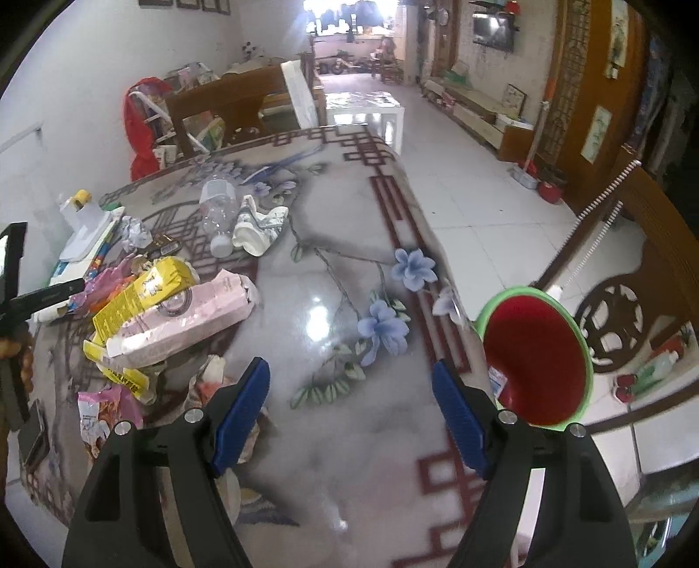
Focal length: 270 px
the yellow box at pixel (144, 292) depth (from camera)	21.6 centimetres.
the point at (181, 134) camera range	54.3 centimetres.
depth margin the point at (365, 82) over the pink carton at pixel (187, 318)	345.7 centimetres.
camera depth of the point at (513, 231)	141.0 centimetres.
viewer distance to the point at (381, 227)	36.4 centimetres.
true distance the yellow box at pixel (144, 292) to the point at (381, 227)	30.6 centimetres.
